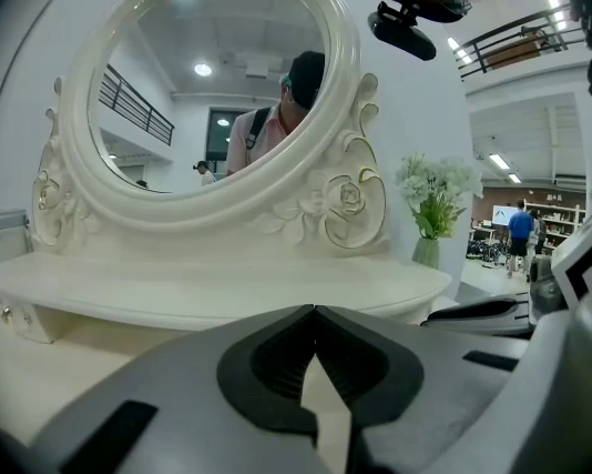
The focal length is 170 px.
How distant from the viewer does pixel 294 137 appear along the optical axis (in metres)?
0.20

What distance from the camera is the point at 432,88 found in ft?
0.97

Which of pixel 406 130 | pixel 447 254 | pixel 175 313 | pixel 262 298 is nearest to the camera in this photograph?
pixel 175 313

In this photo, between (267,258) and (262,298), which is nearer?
(262,298)

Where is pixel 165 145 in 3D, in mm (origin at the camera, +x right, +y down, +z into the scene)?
(-3215, -2114, 3239)

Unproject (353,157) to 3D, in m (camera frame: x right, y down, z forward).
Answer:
(0.089, -0.127, 0.238)

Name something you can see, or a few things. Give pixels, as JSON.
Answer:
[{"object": "carved oval mirror", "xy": [210, 84]}]

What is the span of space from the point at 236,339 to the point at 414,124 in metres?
0.49

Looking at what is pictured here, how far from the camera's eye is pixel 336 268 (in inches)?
9.00

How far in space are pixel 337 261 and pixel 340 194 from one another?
10.3 centimetres

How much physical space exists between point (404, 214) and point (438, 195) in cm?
15.7

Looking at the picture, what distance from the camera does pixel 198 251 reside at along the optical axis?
8.53 inches

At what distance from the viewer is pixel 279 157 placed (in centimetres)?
20.2

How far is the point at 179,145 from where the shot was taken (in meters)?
3.33

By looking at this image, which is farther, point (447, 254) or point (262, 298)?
point (447, 254)

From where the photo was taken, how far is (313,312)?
0.10 metres

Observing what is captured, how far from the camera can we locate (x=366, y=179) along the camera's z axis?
0.24 metres

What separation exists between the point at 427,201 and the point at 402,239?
6.00 inches
